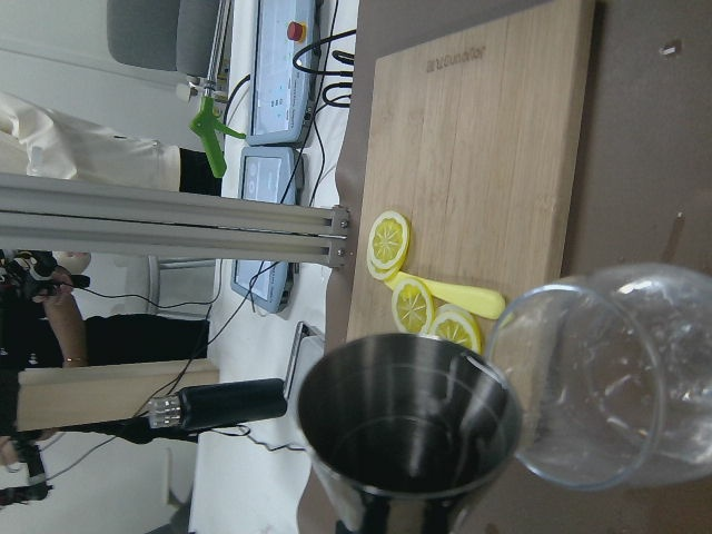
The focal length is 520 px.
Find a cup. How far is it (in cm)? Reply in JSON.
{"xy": [451, 434], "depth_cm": 17.7}
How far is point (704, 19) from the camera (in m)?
0.30
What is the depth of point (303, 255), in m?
0.58
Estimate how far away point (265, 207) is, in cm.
53.8
